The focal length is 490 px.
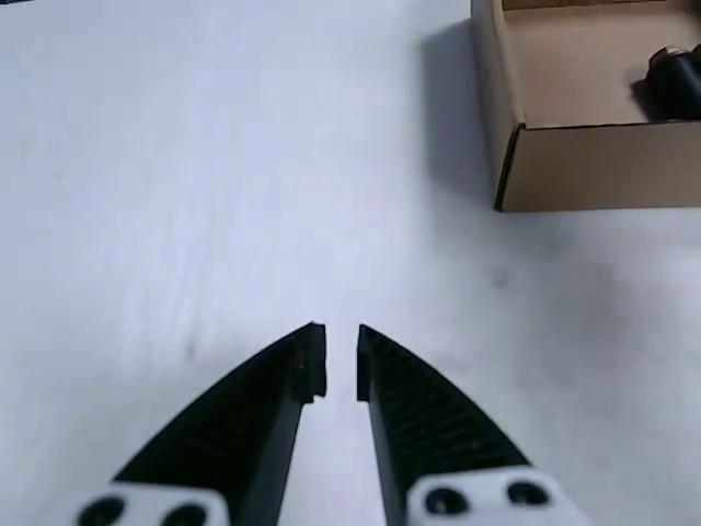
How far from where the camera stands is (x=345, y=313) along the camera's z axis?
0.198m

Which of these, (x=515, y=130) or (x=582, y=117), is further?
(x=582, y=117)

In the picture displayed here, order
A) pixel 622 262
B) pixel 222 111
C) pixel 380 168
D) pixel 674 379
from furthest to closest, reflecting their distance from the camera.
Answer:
pixel 222 111, pixel 380 168, pixel 622 262, pixel 674 379

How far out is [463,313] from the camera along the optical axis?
19.2cm

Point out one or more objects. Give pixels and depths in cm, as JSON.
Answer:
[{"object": "box", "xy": [592, 164], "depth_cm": 18.7}]

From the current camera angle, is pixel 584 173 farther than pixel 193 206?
No

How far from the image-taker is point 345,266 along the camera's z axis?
0.210 m

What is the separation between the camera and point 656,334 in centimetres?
17.9

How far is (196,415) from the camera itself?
0.096 m

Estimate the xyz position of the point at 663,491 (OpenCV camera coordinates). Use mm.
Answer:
(97, 70, 153)

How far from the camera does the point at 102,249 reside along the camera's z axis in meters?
0.229

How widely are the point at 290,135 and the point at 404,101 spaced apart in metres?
0.062

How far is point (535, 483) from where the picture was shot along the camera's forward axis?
75 mm

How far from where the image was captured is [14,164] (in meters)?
0.268

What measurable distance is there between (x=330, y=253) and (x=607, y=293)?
0.111m

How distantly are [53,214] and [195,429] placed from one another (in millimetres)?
201

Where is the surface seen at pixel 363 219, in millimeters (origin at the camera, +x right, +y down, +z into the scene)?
(5, -20, 222)

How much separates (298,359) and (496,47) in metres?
0.156
